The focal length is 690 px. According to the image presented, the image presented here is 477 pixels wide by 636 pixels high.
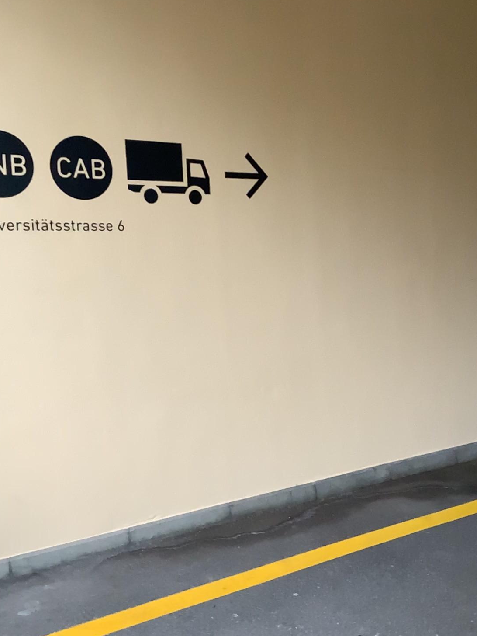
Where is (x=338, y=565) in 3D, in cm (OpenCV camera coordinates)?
(49, 122, 339)

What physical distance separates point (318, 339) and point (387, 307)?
619 millimetres

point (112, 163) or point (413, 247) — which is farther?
point (413, 247)

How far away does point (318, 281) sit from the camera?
4.46 metres

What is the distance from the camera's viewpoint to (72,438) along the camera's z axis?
12.1ft

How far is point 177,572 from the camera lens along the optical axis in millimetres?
3411

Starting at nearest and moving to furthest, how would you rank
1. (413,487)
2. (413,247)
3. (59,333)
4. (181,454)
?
(59,333), (181,454), (413,487), (413,247)

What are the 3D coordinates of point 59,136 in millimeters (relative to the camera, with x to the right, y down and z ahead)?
(-925, -939, 3612)

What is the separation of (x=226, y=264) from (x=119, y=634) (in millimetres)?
2118

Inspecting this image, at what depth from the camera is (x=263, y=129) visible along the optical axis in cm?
423

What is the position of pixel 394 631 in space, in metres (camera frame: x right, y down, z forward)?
(0.62, 1.25, 2.74)

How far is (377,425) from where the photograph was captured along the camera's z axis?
4737 millimetres

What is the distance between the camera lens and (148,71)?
3842 mm

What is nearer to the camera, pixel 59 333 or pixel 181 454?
pixel 59 333

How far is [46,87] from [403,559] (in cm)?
299

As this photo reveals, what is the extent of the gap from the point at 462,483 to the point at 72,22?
3622 millimetres

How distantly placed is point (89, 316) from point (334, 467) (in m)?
1.95

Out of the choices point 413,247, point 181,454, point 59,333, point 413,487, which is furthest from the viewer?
point 413,247

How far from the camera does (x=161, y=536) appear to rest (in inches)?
152

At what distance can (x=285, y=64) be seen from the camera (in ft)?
14.1

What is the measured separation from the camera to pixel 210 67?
404cm

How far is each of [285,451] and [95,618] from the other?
1736mm

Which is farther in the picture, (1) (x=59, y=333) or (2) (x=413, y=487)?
(2) (x=413, y=487)
